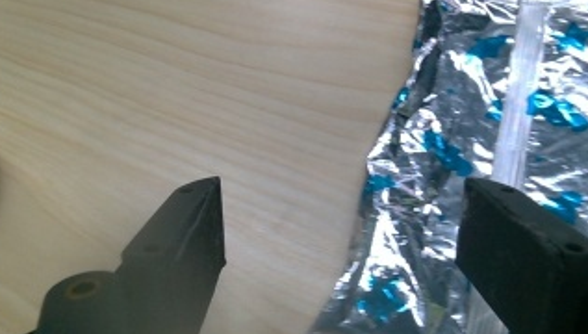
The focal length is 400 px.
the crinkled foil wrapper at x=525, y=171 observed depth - 13.1 cm.
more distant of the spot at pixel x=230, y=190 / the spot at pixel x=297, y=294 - The spot at pixel x=230, y=190.
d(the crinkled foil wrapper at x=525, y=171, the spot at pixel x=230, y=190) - 10.3 cm.
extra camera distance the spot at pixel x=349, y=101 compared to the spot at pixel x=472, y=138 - 2.3 cm.
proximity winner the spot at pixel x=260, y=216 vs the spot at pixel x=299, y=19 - The spot at pixel x=260, y=216.
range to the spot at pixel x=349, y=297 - 12.2 cm.
